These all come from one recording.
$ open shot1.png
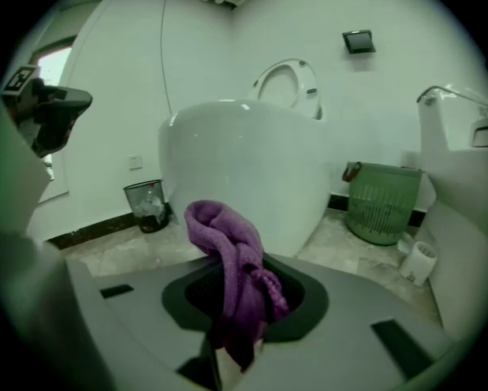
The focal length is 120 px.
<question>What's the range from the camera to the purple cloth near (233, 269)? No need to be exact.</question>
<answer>8 cm</answer>
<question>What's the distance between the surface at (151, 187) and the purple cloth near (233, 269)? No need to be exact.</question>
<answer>83 cm</answer>
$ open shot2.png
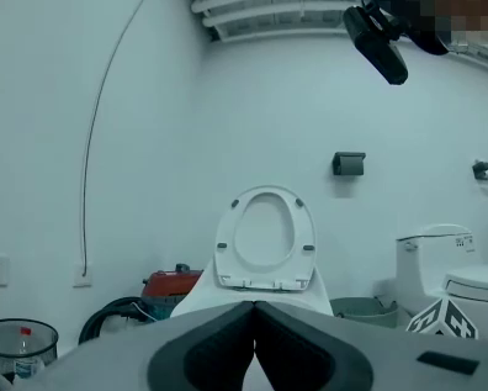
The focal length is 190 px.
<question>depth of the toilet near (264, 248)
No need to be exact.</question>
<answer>68 cm</answer>
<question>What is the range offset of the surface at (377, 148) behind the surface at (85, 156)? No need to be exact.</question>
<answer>42 cm</answer>
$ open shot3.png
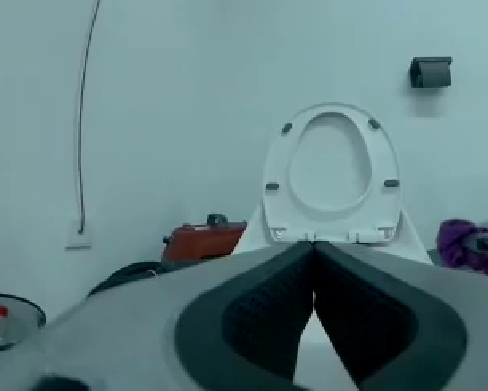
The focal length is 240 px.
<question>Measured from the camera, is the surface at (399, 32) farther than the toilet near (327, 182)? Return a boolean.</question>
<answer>true</answer>
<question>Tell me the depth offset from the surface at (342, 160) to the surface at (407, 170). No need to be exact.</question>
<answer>19 cm</answer>
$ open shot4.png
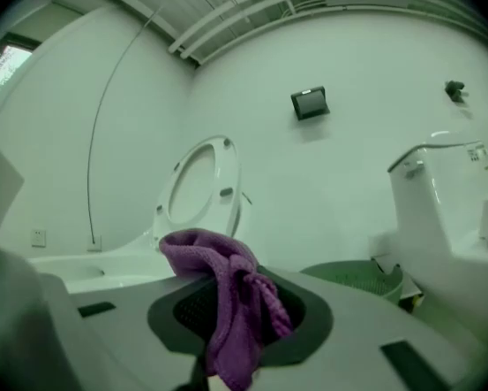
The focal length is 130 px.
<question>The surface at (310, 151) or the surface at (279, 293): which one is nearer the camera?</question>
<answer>the surface at (279, 293)</answer>
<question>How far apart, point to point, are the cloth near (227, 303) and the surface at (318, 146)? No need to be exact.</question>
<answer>71 cm</answer>
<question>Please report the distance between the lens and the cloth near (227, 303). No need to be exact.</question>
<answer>7 cm</answer>
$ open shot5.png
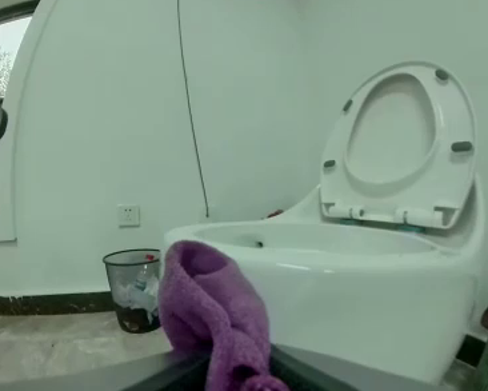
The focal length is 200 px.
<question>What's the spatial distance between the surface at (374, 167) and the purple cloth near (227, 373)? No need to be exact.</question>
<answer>51 cm</answer>
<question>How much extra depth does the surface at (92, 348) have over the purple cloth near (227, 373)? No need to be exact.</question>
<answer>36 cm</answer>
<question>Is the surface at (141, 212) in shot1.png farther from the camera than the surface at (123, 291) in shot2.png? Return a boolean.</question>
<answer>false</answer>
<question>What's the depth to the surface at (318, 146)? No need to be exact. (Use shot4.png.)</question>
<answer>59 cm</answer>
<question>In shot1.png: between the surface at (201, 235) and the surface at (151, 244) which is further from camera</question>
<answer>the surface at (151, 244)</answer>
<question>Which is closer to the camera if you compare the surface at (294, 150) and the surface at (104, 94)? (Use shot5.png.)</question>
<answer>the surface at (104, 94)</answer>
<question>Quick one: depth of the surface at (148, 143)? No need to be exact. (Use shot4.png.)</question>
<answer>89 cm</answer>
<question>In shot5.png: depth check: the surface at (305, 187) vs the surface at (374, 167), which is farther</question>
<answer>the surface at (305, 187)</answer>
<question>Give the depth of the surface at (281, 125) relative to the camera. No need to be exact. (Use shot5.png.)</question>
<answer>108 cm</answer>
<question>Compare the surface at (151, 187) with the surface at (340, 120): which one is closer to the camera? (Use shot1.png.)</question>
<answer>the surface at (340, 120)</answer>
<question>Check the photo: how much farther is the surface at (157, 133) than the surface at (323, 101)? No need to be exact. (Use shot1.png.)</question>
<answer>35 cm</answer>
